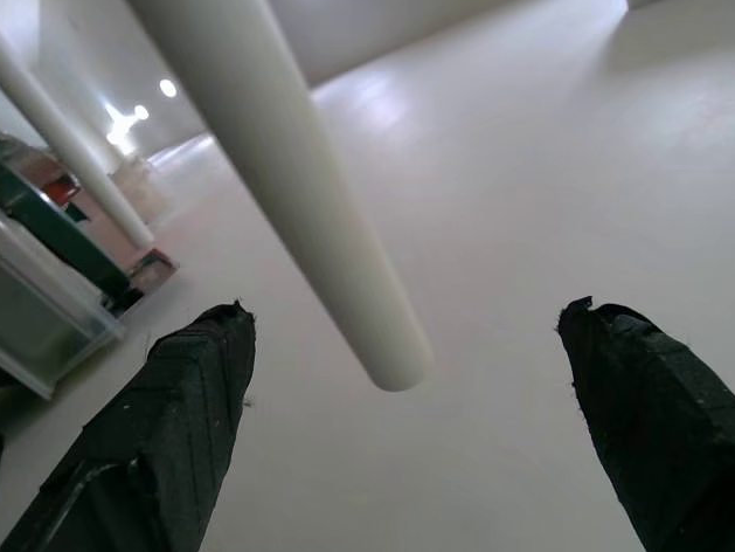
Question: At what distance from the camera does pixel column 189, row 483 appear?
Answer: 7.1 centimetres

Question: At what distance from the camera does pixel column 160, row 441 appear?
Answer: 6.3 centimetres

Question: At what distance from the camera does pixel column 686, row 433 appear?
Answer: 6.6 centimetres

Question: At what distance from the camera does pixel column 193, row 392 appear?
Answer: 7.3 centimetres

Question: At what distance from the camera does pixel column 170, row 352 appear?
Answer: 7.8 centimetres

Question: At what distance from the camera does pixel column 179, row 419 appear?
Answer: 6.8 centimetres

